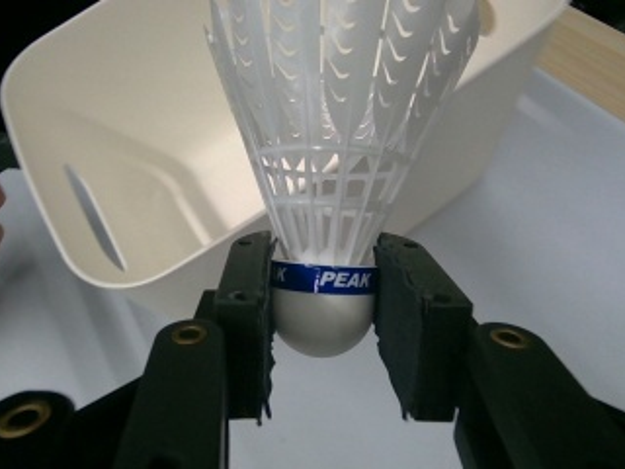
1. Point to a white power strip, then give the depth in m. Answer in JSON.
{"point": null, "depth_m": null}
2. Locate the white plastic shuttlecock and estimate the distance from the camera (m). Answer in JSON.
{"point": [327, 176], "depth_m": 0.075}
